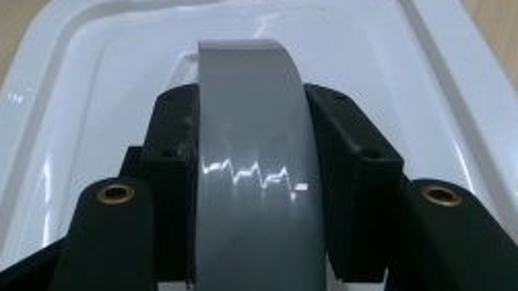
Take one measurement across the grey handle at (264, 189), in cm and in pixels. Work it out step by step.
Actual size ~ 2.1 cm
Edge pixels: (197, 189), (318, 189)
Size in pixels = 318 - 197 = 121 px
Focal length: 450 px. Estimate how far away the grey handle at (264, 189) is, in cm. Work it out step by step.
Distance from the camera = focal length * actual size / size in pixels = 450 * 2.1 / 121 = 7.8 cm
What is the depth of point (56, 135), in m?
0.154
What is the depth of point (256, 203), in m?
0.072
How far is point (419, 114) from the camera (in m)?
0.124
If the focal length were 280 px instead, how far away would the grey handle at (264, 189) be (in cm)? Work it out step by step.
Distance from the camera = focal length * actual size / size in pixels = 280 * 2.1 / 121 = 4.9 cm
